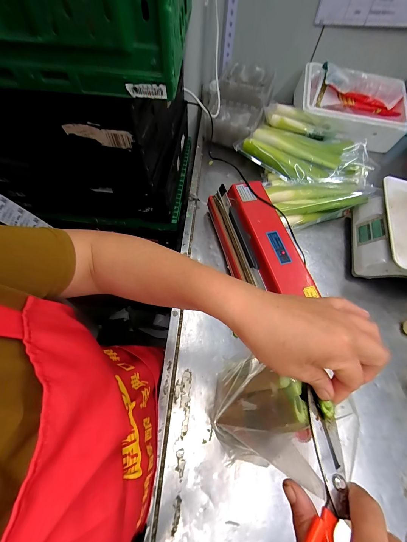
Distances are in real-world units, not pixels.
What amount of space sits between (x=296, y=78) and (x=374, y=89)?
301 mm

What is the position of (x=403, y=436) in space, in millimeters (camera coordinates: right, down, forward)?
(389, 323, 453)

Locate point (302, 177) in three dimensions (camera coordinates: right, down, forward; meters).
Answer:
(0.303, -0.288, 0.717)

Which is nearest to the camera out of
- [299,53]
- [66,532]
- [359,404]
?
[66,532]

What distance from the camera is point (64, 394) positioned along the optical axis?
18.0 centimetres

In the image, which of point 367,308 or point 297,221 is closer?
point 367,308

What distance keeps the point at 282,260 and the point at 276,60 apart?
953 millimetres

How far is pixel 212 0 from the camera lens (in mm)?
785

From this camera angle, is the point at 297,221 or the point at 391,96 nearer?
the point at 297,221

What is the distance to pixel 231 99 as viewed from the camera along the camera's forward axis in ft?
2.747

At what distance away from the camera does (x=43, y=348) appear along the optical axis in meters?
0.200

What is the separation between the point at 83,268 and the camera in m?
0.262

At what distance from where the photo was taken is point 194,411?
445 millimetres

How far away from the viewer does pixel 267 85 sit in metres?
0.780

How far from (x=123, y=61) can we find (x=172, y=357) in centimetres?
49.2

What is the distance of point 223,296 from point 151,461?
288 millimetres

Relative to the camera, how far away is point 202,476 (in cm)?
40.4

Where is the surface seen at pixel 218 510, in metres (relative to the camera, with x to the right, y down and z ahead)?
(0.025, 0.397, 0.385)

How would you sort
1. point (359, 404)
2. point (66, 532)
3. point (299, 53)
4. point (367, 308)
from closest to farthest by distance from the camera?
point (66, 532)
point (359, 404)
point (367, 308)
point (299, 53)

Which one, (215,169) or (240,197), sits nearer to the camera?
(240,197)

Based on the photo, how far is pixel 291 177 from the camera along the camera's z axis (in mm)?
729

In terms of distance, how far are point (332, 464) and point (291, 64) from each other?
4.271 ft

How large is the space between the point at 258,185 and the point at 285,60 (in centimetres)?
71.2
